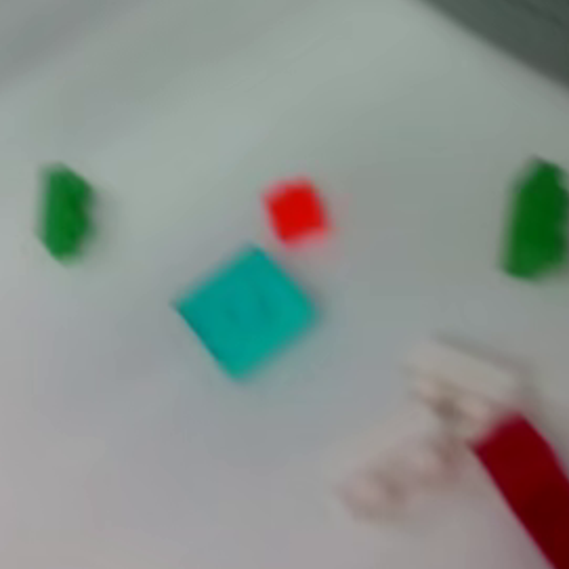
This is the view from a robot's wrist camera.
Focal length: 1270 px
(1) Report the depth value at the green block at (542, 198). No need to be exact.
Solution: I'd say 36 centimetres.
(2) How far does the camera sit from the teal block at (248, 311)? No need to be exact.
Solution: About 38 centimetres from the camera.
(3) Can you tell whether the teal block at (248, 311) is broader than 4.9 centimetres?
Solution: no
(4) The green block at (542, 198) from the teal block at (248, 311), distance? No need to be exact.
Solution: Somewhere around 9 centimetres.
